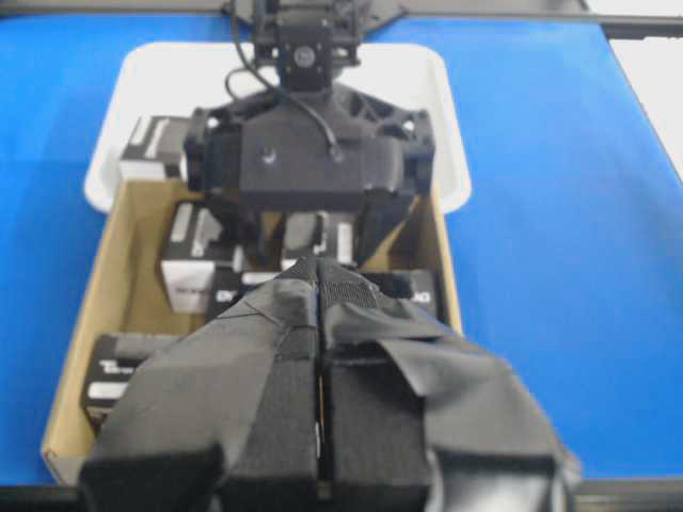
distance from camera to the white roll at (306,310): White roll not visible
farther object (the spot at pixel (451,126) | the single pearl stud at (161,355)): No single pearl stud visible
